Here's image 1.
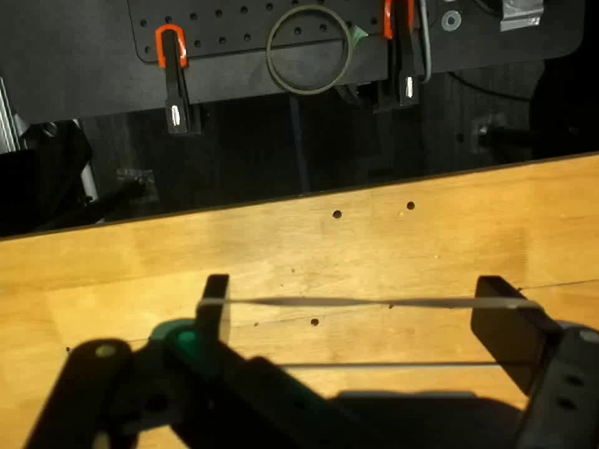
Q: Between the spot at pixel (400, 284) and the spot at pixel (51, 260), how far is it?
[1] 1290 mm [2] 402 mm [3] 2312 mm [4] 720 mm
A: 2
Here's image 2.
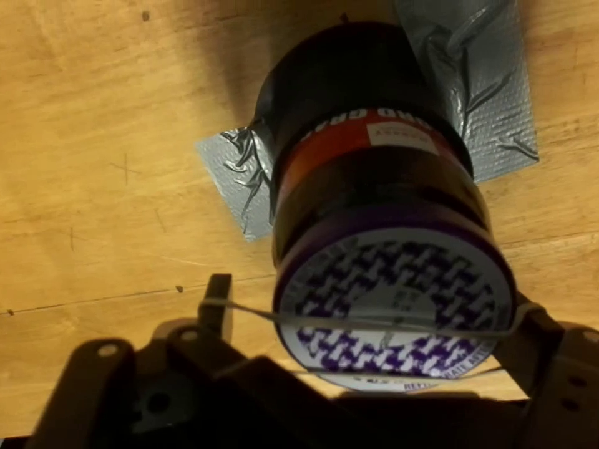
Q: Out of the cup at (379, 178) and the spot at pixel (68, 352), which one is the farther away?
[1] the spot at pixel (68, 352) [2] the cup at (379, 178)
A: 1
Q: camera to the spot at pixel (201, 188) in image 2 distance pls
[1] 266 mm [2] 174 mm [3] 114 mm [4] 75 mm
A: 1
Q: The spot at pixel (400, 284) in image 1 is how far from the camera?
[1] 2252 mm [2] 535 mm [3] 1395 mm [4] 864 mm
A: 2
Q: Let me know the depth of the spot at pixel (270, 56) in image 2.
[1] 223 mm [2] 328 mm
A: 1
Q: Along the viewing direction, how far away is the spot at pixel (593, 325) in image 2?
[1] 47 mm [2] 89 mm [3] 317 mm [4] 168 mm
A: 3
